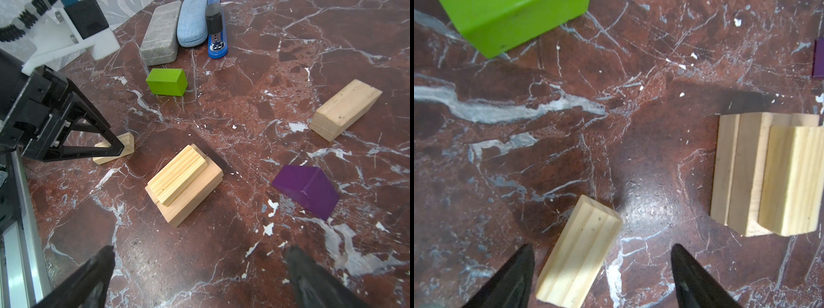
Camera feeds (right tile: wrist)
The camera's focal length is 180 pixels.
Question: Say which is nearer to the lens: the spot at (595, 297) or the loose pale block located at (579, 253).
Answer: The loose pale block located at (579, 253).

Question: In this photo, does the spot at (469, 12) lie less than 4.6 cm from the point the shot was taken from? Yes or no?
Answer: No.

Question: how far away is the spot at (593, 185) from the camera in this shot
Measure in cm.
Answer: 11.8 cm.

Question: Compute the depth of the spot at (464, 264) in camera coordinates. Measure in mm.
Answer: 99 mm.

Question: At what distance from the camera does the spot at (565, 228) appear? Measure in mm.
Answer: 107 mm.

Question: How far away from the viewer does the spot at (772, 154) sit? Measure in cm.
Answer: 11.7 cm.

